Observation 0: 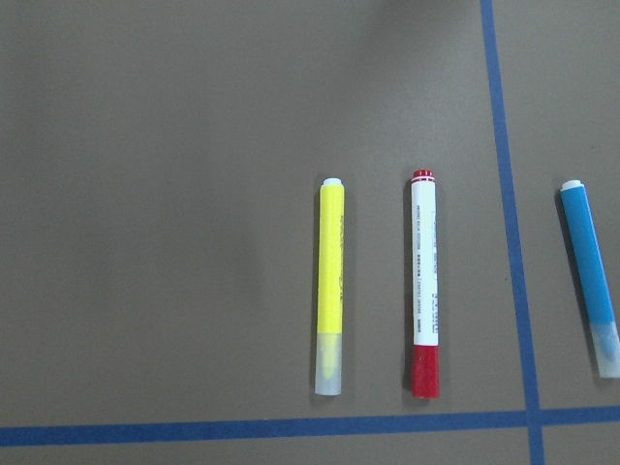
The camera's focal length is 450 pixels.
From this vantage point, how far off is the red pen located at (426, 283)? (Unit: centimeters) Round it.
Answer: 28cm
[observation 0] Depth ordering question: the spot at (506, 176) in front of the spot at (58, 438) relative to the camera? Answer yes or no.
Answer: no
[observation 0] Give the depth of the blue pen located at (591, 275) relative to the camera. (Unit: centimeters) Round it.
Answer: 30cm
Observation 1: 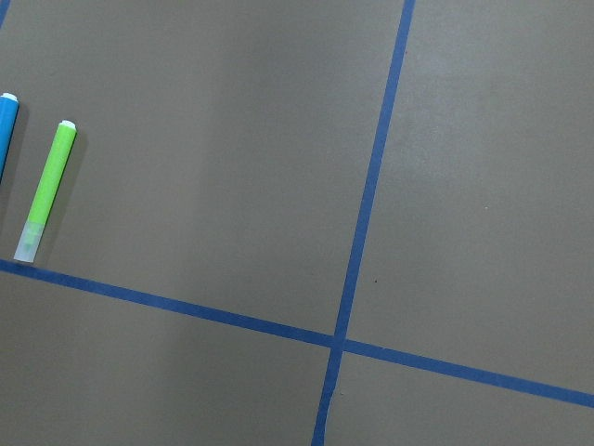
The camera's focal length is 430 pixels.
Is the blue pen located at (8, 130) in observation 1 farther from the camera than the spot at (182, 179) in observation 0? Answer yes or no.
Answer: yes
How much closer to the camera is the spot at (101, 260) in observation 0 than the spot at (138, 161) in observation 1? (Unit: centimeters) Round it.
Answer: 12cm
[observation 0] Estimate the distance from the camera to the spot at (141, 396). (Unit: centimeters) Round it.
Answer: 26cm
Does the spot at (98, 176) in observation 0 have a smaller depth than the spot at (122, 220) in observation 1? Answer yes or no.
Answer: yes
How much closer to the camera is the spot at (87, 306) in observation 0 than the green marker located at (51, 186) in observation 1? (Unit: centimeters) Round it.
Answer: 12cm
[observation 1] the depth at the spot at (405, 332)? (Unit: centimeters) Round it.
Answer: 36cm
